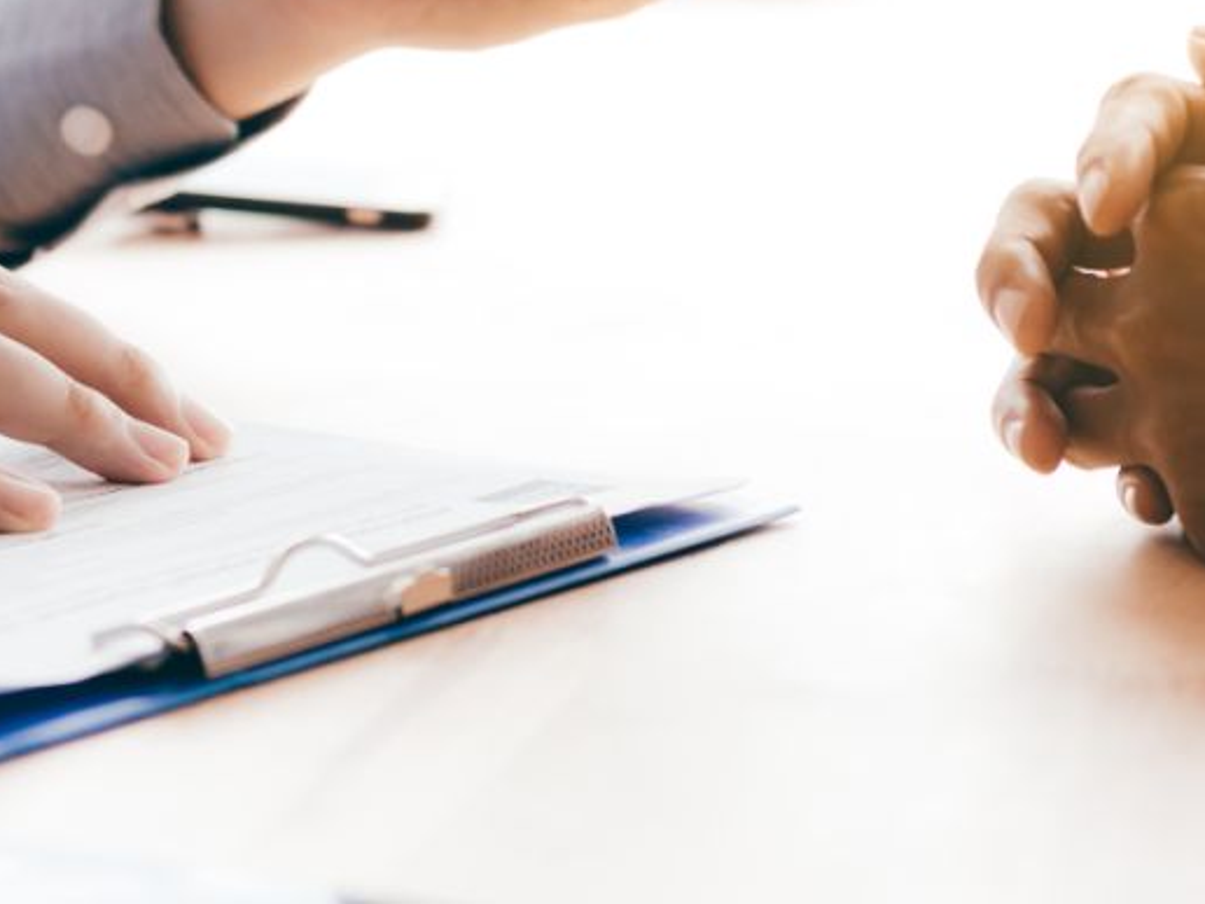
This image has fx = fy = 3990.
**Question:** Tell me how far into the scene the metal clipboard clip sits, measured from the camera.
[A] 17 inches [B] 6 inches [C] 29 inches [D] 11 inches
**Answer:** C

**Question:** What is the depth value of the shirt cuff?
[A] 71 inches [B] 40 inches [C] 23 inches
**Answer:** B

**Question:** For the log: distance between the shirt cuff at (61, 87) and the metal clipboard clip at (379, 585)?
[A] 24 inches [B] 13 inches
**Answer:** B

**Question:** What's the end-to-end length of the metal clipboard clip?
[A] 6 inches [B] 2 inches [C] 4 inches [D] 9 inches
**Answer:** C

